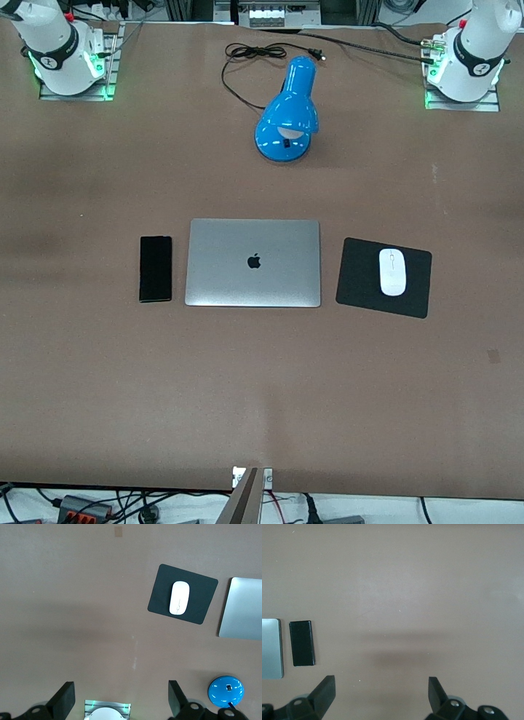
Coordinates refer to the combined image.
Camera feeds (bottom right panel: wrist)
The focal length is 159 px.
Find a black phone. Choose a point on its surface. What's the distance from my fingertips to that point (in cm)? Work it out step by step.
Where the fingertips would meet: at (383, 680), depth ≈ 16.4 cm
Black phone: at (302, 643), depth ≈ 54.0 cm
Ahead = object depth - fingertip depth = 54.0 - 16.4 = 37.6 cm
Right of the fingertips ≈ -30.4 cm
Down from the fingertips ≈ 1.2 cm
Total distance = sqrt(ahead^2 + right^2 + down^2) = sqrt(37.6^2 + (-30.4)^2 + 1.2^2) = 48.4 cm
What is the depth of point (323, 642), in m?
0.546
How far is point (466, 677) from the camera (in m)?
0.558
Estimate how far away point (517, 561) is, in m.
0.528
